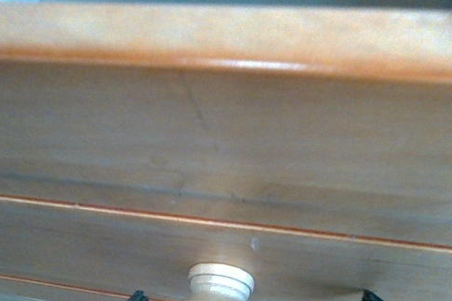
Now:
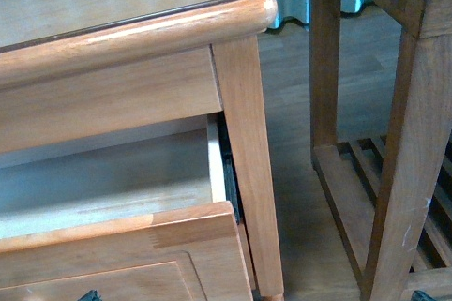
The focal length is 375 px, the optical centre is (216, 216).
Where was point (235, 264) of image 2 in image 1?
out of view
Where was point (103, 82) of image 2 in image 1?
out of view
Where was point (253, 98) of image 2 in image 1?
out of view
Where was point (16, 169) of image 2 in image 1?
out of view
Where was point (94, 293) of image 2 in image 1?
on the gripper
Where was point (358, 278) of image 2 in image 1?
out of view
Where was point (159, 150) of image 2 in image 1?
out of view
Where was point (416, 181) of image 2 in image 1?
out of view
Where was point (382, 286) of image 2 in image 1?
out of view
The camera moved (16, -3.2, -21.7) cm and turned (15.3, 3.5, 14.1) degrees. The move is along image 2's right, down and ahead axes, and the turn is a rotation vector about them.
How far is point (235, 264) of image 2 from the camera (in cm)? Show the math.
Match in image 1: out of view, so can't triangulate
Depth: about 29.2 cm
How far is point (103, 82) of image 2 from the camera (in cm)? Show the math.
Match in image 1: out of view, so can't triangulate
Depth: about 30.9 cm
